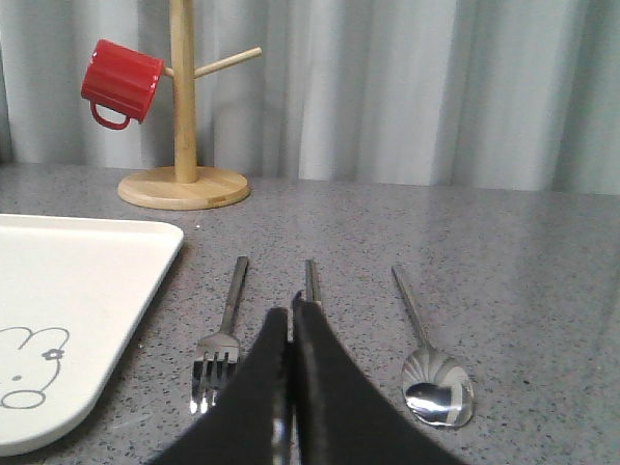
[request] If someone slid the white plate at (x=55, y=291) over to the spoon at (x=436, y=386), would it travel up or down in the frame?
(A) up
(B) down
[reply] (B)
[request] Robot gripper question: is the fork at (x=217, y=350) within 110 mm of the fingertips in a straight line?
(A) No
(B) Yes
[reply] (A)
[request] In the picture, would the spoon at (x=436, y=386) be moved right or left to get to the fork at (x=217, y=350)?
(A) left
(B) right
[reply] (A)
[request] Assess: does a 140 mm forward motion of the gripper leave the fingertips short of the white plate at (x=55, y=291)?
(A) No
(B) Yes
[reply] (B)
